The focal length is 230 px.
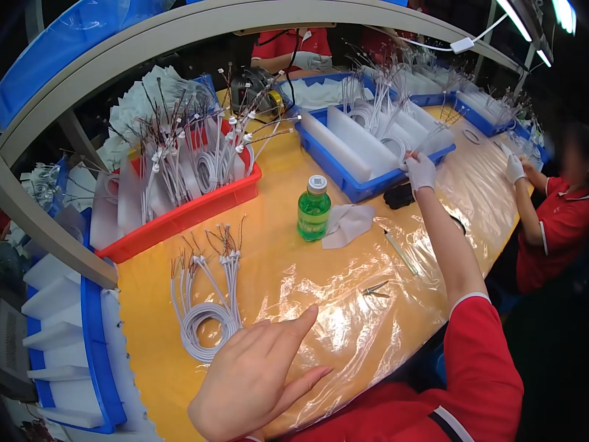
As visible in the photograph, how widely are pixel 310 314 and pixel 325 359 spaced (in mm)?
220

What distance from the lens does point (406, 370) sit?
404 mm

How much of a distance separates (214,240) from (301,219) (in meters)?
0.20

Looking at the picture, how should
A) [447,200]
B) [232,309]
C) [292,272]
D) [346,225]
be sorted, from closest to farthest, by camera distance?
[232,309] → [292,272] → [346,225] → [447,200]

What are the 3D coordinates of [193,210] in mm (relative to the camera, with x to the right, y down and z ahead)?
(-211, -23, 443)

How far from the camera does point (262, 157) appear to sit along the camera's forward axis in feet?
2.01

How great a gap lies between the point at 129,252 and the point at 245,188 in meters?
0.31

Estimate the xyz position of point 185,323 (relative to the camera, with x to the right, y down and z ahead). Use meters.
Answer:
(-0.183, 0.170, 0.320)

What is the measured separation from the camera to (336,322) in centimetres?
36.5

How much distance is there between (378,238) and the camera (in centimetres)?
46.3

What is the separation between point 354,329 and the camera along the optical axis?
0.36m

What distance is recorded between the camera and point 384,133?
52.6 cm

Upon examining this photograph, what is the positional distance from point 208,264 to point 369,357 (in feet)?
1.17

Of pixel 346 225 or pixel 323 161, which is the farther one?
pixel 323 161

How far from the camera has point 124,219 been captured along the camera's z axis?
38.9 centimetres

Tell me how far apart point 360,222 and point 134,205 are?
1.687 ft

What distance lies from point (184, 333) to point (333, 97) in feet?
2.85

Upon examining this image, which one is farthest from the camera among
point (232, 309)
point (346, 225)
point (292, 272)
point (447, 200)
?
point (447, 200)

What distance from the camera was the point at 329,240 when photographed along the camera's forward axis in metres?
0.46

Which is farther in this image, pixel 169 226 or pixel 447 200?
pixel 447 200

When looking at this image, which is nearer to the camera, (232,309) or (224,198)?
(232,309)

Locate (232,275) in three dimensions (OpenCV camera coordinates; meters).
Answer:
(-0.118, 0.101, 0.410)

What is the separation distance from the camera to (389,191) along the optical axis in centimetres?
52.3
